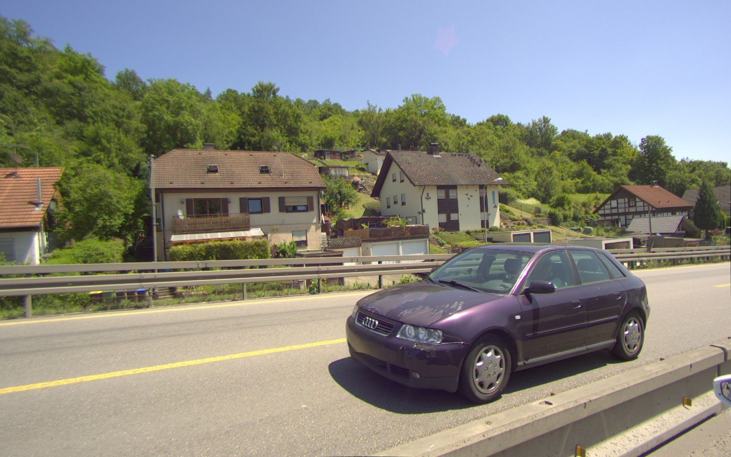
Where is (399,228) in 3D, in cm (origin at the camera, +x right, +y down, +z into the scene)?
(286, -21, 3394)

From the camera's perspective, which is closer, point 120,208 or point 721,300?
point 721,300

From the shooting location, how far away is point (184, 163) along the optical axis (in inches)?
1171

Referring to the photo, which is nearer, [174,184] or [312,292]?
[312,292]

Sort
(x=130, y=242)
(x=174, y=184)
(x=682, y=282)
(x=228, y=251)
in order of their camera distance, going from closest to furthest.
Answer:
(x=682, y=282) → (x=228, y=251) → (x=174, y=184) → (x=130, y=242)

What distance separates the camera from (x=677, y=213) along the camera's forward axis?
5142 cm

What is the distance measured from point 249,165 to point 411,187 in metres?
20.1

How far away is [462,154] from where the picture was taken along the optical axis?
51.8 meters

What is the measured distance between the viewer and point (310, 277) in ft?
34.7

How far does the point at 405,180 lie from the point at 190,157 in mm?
24466

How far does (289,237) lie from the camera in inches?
1217

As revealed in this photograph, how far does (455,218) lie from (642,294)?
138 ft

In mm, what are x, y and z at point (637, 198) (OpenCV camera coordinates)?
(43620, -5024, 60750)

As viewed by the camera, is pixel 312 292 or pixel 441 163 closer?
pixel 312 292

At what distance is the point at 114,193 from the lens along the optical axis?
2698cm

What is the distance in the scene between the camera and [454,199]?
4573 centimetres

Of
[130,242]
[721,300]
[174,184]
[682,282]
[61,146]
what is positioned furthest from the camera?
[61,146]

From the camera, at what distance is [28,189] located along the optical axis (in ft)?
86.6

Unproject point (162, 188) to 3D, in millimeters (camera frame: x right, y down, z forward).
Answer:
(-14732, -2966, 26833)

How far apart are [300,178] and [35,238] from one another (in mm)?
18684

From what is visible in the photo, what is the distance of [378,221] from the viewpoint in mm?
40190

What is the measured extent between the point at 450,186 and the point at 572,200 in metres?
43.4

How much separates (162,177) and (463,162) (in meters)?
36.0
